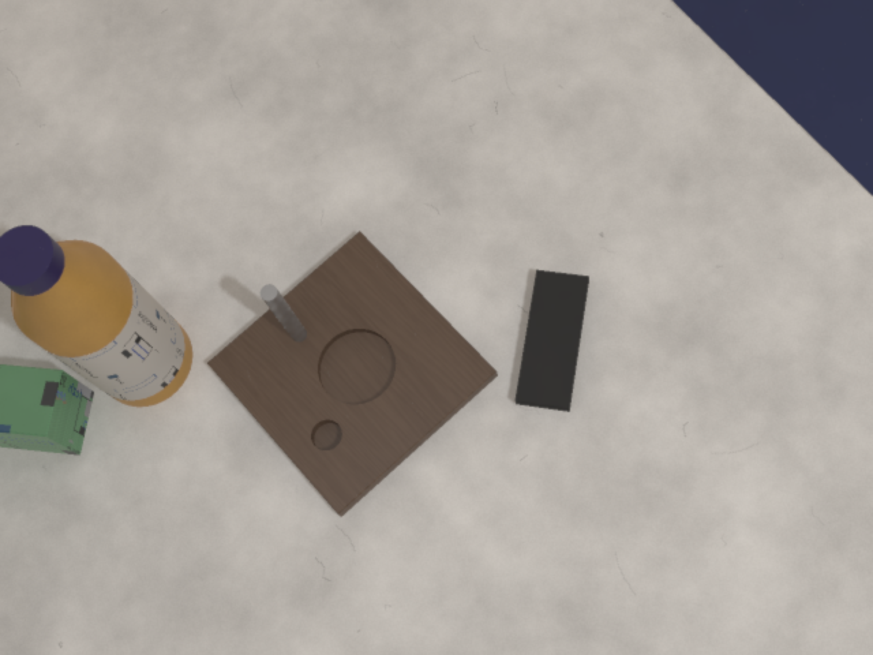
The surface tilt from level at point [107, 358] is 90 degrees.
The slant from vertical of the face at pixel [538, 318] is 90 degrees.
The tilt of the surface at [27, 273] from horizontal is 1 degree.
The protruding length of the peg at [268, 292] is 3 in.
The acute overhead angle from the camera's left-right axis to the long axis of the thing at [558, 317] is 80 degrees.
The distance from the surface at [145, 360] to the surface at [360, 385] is 5 in.
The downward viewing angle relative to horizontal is 70 degrees.
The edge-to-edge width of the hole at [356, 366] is 2 in.
